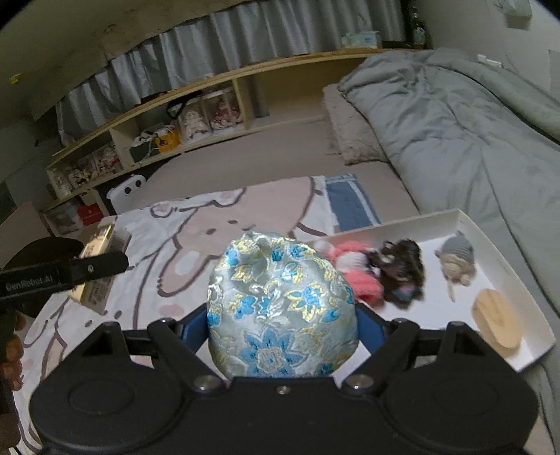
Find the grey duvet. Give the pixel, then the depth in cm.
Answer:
(473, 123), 42.4 cm

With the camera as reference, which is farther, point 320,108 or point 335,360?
point 320,108

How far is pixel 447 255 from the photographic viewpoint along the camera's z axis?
1.005ft

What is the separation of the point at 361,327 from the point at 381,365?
5.9 cm

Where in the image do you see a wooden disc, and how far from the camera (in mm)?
(495, 322), 222 mm

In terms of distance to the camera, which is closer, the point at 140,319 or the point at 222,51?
the point at 140,319

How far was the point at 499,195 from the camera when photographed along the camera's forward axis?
0.966 ft

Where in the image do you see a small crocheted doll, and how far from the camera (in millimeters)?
(457,261), 293 millimeters

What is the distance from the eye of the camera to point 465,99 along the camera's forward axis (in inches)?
18.29

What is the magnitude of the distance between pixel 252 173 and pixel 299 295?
0.711 metres

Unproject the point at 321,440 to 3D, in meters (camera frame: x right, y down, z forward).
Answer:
(0.007, 0.038, 0.039)

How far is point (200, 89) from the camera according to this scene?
0.964m

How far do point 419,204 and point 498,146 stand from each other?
0.689 ft

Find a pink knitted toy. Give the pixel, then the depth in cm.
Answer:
[354,270], 33.1 cm

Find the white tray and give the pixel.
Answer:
(462, 219)

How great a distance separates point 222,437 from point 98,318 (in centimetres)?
52.2

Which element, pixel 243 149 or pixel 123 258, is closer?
pixel 123 258

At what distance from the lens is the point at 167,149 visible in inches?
46.27

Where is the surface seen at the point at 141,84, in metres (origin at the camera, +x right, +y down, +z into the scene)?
(-0.870, -0.953, 1.174)

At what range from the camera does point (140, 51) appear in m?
1.038

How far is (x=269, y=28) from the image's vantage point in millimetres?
1002

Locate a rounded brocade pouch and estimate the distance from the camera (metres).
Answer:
(280, 308), 0.114 metres

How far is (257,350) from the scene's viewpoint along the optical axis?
0.347 feet
